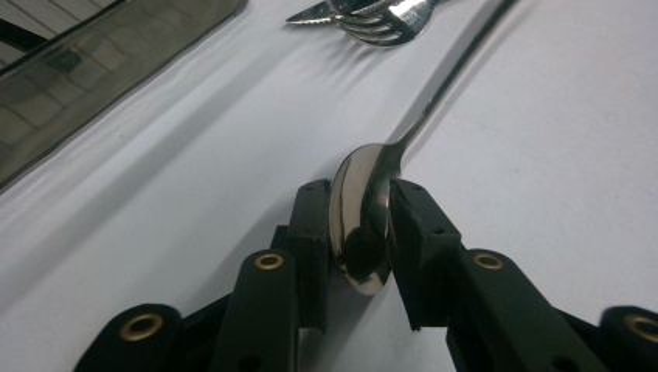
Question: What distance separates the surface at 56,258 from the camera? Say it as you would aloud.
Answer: ninety-nine millimetres

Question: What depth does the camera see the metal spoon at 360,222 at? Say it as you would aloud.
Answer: ninety-one millimetres

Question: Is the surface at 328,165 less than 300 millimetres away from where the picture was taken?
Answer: yes

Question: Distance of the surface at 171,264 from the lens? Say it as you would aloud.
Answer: one hundred two millimetres

